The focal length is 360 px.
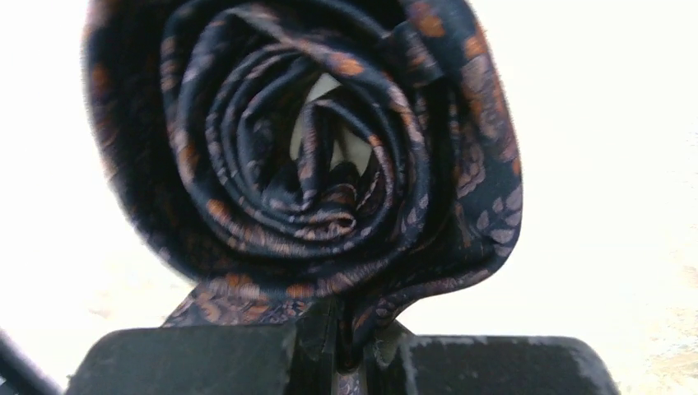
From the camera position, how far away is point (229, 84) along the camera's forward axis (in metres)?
0.104

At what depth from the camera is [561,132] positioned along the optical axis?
128mm

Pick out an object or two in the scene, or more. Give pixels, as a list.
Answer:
- half-rolled tie [305,155]

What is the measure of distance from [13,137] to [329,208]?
13.2cm

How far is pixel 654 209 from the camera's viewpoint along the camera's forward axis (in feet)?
0.455

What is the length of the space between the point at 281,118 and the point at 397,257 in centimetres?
5.6

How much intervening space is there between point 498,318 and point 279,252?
0.110m

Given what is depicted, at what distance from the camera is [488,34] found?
11.7 cm

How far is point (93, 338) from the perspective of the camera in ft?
0.584

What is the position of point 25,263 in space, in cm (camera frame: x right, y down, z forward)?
(-15.1, 2.8, 16.1)

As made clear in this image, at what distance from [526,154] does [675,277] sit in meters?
0.090

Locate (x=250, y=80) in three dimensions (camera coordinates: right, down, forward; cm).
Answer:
(-3.1, -3.6, 10.4)

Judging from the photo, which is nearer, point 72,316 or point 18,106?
point 18,106

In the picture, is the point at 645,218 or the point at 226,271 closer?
the point at 226,271

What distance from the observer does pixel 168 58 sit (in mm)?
104

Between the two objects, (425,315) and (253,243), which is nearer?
(253,243)

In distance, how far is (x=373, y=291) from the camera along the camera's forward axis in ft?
0.358

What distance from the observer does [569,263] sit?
150mm
